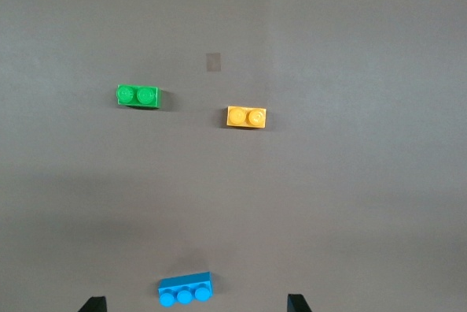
Cutting away the image from the bottom up, is the blue brick at pixel (182,288) gone before the yellow block at pixel (240,117)? Yes
For a vector drawn from the green brick at pixel (146,97) to the yellow block at pixel (240,117) in image coordinates, does its horizontal component point right or left? Right
Turn the photo upside down with a half-turn. Is the yellow block at pixel (240,117) then to the left or right of the green brick at pixel (146,97)? Left
